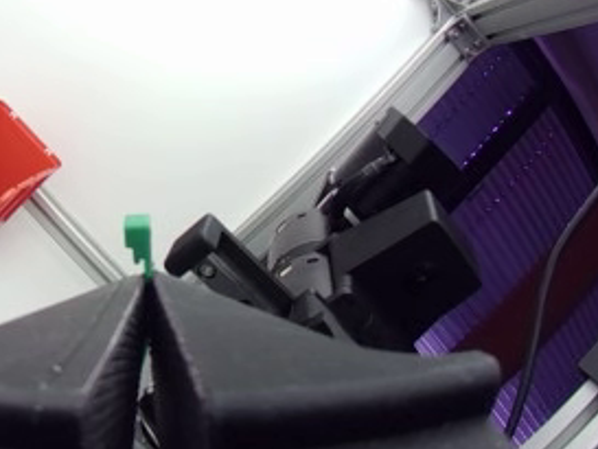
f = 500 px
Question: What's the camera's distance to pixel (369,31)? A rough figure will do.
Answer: 0.79 m

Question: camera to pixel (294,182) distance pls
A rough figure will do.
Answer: 0.79 m

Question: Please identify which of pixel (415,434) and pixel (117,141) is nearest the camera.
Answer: pixel (415,434)

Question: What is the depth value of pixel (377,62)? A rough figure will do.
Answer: 0.80 m

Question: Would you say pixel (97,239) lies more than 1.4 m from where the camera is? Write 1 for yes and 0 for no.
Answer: 0

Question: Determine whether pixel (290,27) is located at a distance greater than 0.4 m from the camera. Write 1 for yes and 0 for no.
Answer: 1

